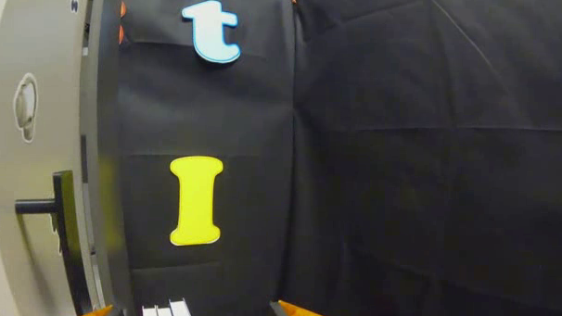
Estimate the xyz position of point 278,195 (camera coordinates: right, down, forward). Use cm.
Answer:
(-0.5, 14.3, 101.5)

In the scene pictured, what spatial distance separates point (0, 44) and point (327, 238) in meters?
0.92

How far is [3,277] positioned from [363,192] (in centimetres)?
79.4

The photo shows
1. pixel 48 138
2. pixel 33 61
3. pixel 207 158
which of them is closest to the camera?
pixel 33 61

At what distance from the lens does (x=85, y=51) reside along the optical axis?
0.31 metres

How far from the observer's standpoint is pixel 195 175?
0.82m

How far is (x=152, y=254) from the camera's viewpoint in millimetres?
733

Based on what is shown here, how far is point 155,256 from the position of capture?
0.74m

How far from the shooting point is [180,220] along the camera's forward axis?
0.79 m

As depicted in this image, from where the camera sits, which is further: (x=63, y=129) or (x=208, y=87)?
(x=208, y=87)

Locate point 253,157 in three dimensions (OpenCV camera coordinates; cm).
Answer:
(-8.7, -0.3, 95.6)

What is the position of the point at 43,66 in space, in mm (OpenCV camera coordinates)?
(-173, -86, 162)

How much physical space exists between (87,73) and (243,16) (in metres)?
0.85

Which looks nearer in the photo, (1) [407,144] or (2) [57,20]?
(2) [57,20]

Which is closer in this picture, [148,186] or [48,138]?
[48,138]

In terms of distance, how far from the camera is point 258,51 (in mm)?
1011

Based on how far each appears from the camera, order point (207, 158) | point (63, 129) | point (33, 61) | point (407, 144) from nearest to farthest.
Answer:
point (33, 61)
point (63, 129)
point (407, 144)
point (207, 158)

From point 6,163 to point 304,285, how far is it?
100.6cm

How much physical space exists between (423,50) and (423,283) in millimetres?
608

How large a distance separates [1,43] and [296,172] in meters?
0.97

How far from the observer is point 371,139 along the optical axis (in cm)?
77.5

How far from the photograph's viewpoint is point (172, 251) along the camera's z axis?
0.77m

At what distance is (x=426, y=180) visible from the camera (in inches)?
24.79
